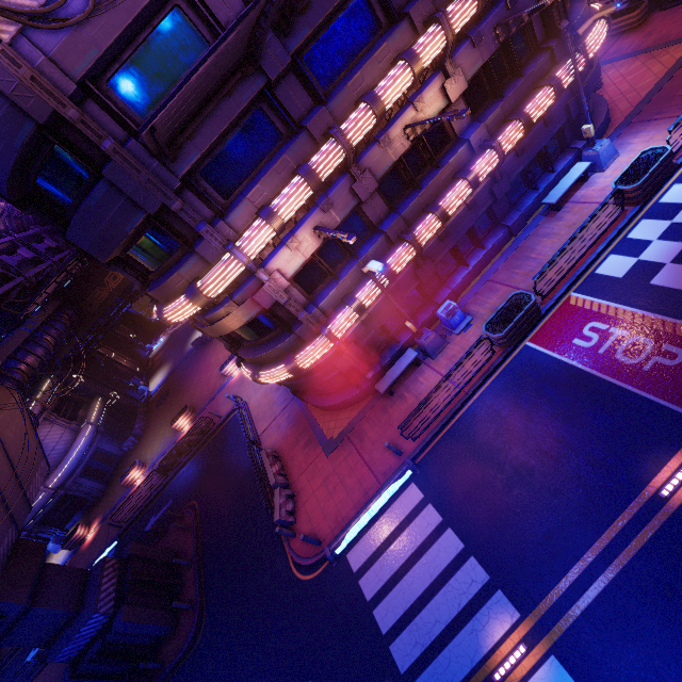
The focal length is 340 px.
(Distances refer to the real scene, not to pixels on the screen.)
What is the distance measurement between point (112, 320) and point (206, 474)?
2537 cm

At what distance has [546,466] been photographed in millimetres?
10492

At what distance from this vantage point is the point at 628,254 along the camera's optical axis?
12719mm

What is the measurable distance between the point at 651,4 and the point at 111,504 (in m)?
52.5

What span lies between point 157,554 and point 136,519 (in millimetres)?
8483

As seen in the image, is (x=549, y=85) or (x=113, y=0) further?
(x=549, y=85)

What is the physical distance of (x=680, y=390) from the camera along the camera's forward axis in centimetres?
948

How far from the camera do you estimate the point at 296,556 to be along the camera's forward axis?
14.2 metres

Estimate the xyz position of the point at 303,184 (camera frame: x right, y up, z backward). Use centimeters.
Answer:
(-123, 508, -1110)

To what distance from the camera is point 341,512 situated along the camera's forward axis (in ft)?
46.0

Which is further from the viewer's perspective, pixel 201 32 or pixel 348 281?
pixel 348 281

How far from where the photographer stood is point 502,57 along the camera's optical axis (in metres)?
13.8

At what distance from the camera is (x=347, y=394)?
661 inches

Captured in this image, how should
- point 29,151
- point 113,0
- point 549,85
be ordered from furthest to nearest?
point 549,85 > point 29,151 > point 113,0

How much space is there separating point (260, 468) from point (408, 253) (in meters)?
14.2

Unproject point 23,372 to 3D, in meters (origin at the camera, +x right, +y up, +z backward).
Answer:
(-19.36, -1.92, -20.83)

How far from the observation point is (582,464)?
32.6ft

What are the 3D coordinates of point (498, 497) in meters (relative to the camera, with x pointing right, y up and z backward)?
(5.00, -4.96, -10.84)

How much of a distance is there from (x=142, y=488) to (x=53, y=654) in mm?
12952

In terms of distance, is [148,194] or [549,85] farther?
[549,85]

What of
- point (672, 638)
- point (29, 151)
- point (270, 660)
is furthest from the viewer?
point (270, 660)

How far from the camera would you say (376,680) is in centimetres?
1012

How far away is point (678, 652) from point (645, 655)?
1.97 feet
